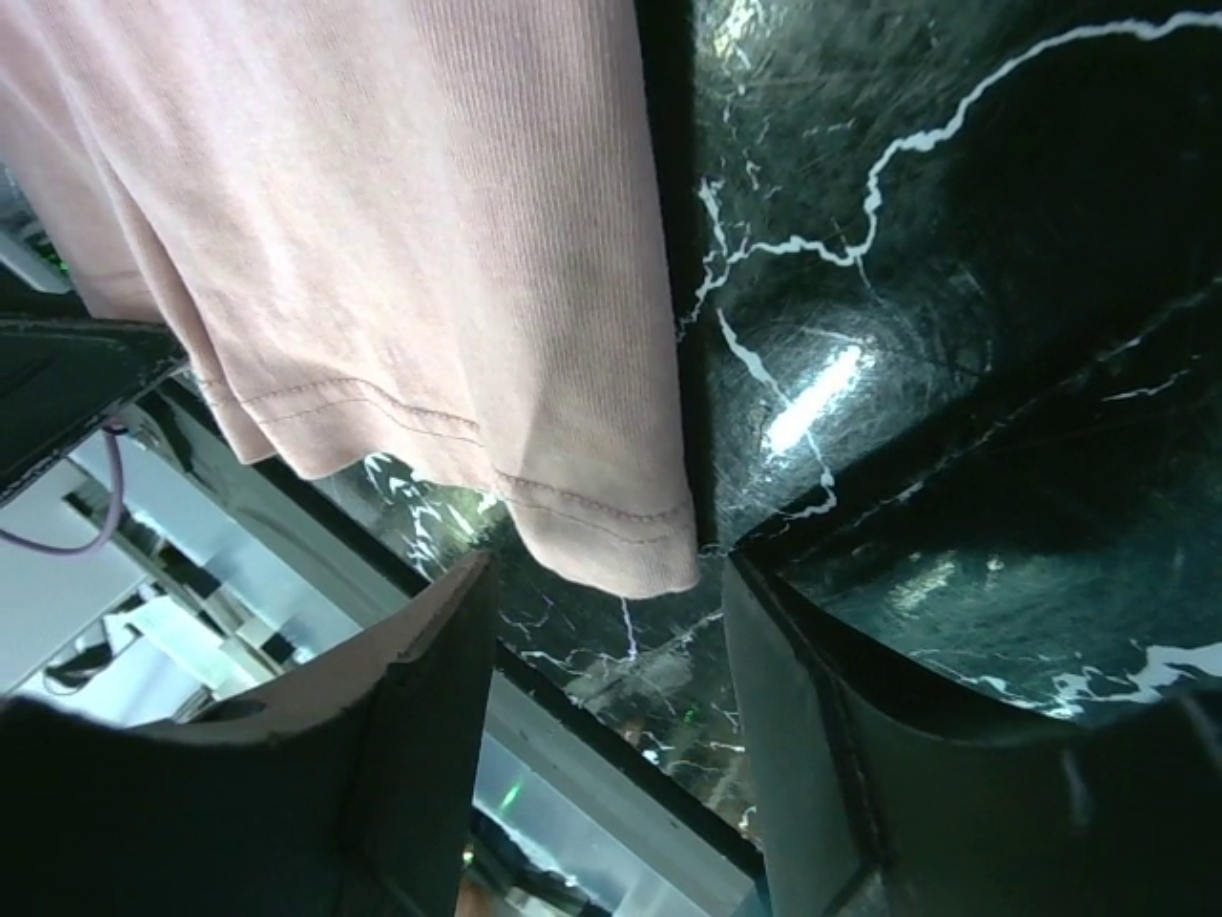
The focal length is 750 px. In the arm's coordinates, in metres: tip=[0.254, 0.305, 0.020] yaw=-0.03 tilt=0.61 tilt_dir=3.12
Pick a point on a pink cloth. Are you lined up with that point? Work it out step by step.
Pink cloth: at (379, 205)
Spot straight below the gripper: (609, 564)
Error right in the picture ≈ -0.044 m
Error up in the picture ≈ 0.064 m
Picture right, in the arm's axes = (cos(yaw), sin(yaw)) = (cos(-0.03), sin(-0.03)) = (1.000, -0.030)
Picture up, in the arm's axes = (-sin(yaw), cos(yaw)) = (0.030, 1.000)
Move = error right * picture right + error up * picture up = -0.044 * (1.000, -0.030) + 0.064 * (0.030, 1.000) = (-0.042, 0.065) m
Goal = tip + move = (0.254, 0.305) + (-0.042, 0.065) = (0.212, 0.370) m
Length of the move = sqrt((-0.042)^2 + 0.065^2) = 0.077 m
Lined up (within 0.02 m)? 0.077 >= 0.02, so no
